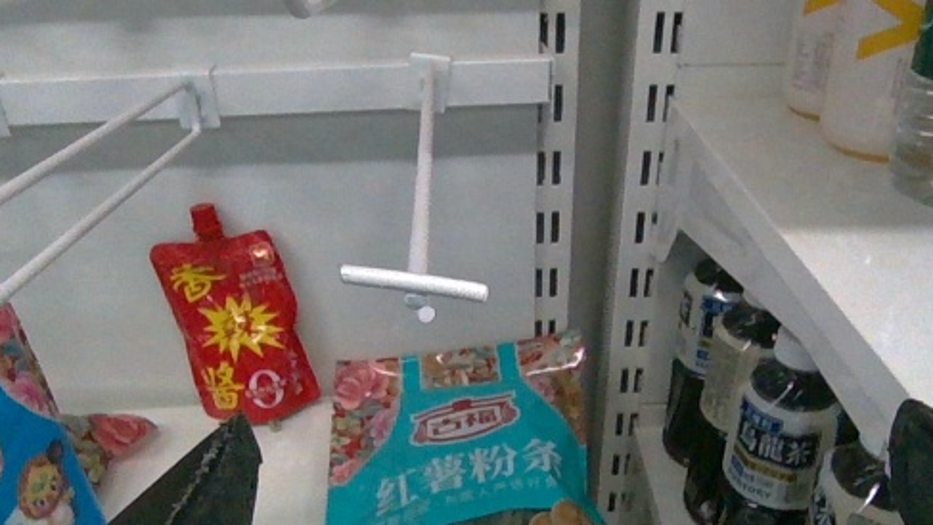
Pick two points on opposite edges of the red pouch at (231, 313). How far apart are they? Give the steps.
Real span ≈ 9.0 cm
Edge pixels: (182, 331), (294, 291)
Span in pixels = √((294 − 182)² + (331 − 291)²) = 119 px
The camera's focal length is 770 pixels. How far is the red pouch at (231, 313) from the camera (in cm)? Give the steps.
Depth = focal length × real span ÷ span in pixels = 770 × 9.0 ÷ 119 = 58.2 cm
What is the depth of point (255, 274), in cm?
56.9
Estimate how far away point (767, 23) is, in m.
0.525
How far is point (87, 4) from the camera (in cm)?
46.7
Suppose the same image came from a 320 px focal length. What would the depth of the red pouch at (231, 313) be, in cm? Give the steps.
Depth = focal length × real span ÷ span in pixels = 320 × 9.0 ÷ 119 = 24.2 cm
